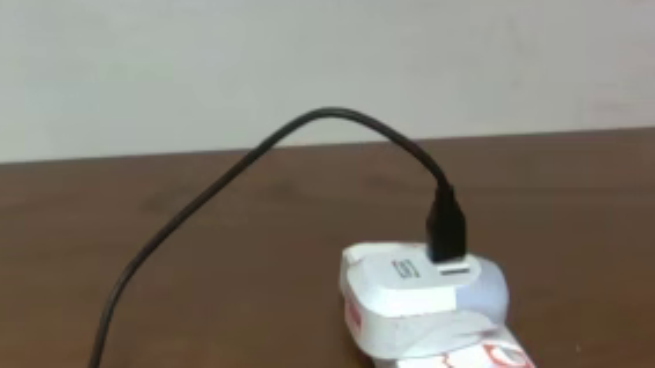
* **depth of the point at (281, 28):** 59.3 centimetres
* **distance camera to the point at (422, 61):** 63.1 centimetres
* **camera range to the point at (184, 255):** 46.7 centimetres
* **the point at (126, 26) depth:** 56.2 centimetres
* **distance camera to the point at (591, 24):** 65.1 centimetres
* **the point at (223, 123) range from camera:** 61.3 centimetres
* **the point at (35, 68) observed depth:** 55.8 centimetres
